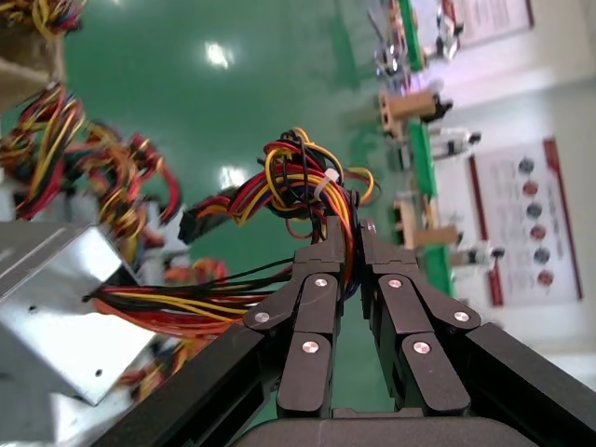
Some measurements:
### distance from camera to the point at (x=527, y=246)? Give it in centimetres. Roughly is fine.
582 centimetres.

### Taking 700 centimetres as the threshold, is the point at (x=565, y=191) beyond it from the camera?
Nope.

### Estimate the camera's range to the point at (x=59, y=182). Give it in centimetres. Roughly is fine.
44 centimetres.

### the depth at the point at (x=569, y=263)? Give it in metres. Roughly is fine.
5.63 metres.

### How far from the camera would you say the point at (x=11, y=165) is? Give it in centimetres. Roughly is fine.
44 centimetres.

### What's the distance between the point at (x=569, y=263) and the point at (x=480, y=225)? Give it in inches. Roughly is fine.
53 inches.

